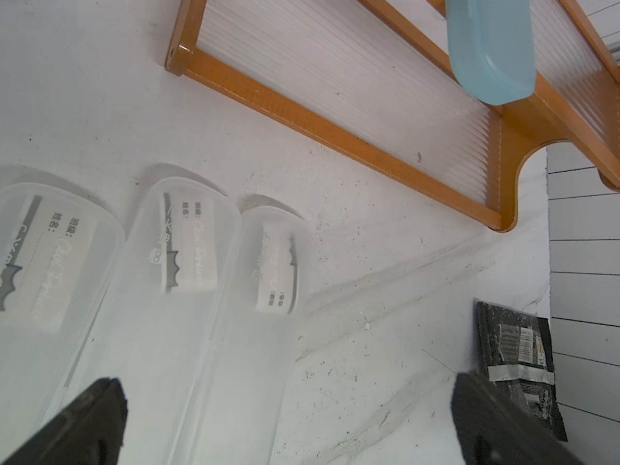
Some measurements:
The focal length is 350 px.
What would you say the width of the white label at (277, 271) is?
About 3.2 cm
